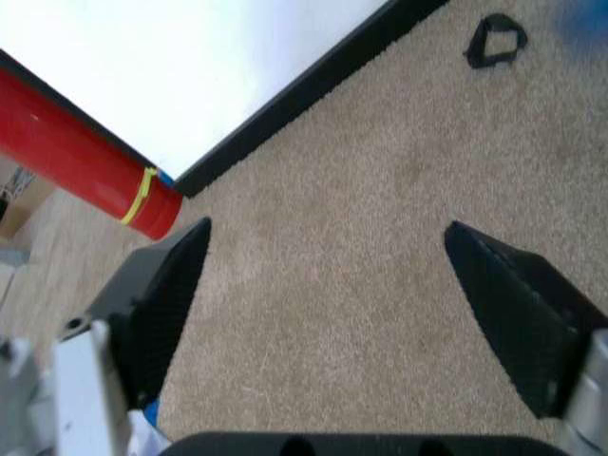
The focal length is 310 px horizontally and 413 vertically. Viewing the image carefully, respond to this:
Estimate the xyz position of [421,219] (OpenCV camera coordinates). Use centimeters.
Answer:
(13.9, -1.0, 35.9)

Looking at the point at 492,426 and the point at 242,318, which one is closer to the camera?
the point at 492,426

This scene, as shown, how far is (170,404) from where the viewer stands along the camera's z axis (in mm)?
496

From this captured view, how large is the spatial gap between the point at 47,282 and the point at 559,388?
1392 mm

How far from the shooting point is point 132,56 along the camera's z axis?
45.9 centimetres

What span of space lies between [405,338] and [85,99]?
555 mm

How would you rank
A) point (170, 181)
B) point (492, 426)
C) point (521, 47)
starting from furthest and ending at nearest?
point (170, 181) → point (521, 47) → point (492, 426)

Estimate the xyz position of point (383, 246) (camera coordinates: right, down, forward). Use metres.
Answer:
(0.098, 0.014, 0.374)

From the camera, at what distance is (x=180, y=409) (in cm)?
47.9

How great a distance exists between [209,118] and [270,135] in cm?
11.0

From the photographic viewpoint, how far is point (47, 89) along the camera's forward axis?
19.15 inches

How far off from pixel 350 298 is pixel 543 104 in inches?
10.21

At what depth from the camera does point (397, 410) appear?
12.09 inches

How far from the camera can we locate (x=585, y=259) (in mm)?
264

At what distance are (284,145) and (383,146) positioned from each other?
189 mm

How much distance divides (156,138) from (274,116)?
22.3cm

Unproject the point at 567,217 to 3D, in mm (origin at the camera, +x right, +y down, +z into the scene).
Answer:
(244, -10, 281)

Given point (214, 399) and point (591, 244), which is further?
point (214, 399)

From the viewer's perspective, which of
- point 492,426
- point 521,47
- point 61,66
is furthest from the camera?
point 61,66

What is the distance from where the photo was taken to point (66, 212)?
1.209 meters

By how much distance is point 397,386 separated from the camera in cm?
31.4

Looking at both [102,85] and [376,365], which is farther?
[102,85]

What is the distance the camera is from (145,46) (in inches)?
17.72
